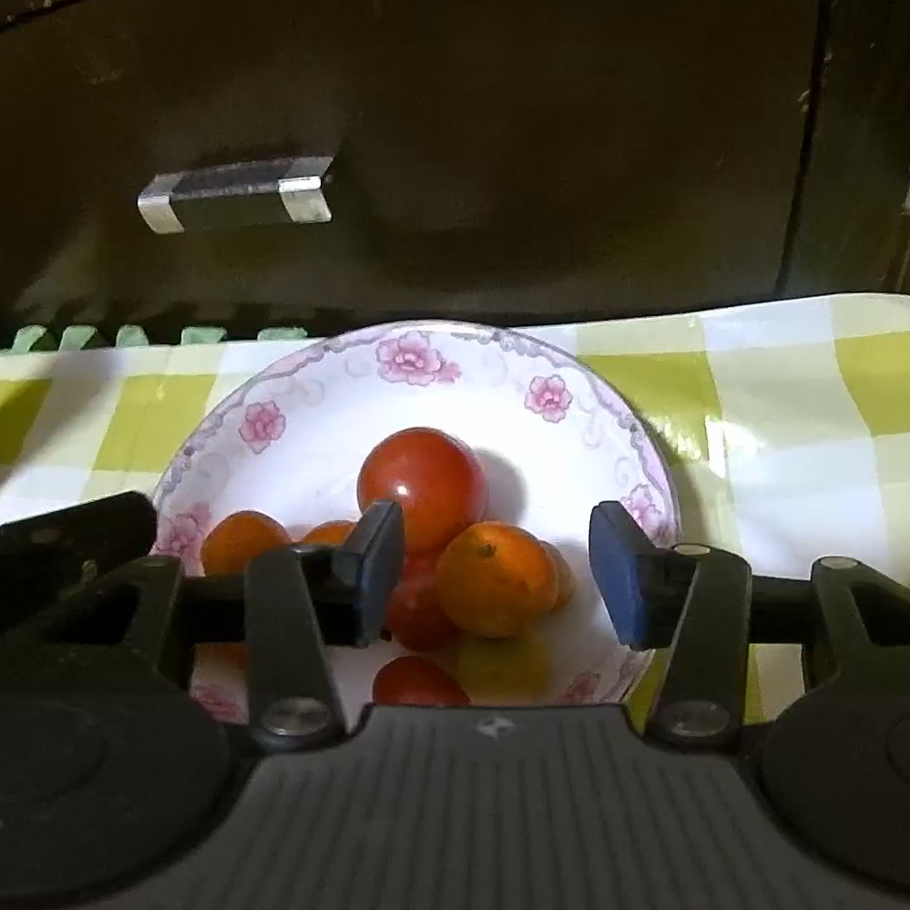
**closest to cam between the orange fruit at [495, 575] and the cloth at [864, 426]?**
orange fruit

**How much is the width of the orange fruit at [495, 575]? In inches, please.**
1.3

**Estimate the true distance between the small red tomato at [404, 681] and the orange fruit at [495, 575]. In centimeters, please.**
4.3

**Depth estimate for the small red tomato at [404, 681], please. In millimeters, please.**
176

